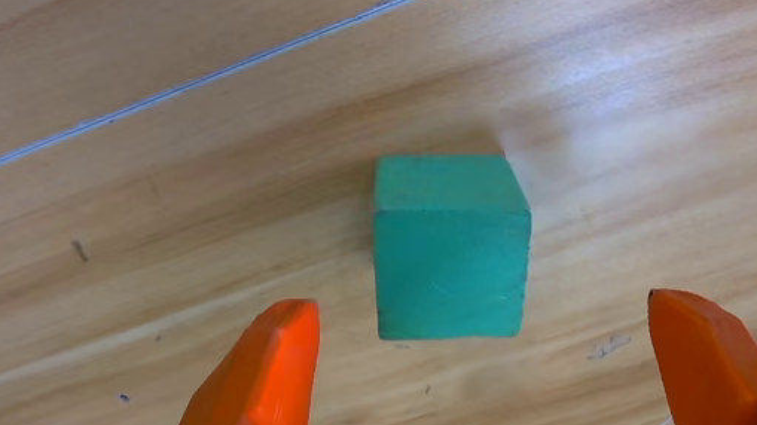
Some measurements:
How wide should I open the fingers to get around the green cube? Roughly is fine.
40 millimetres
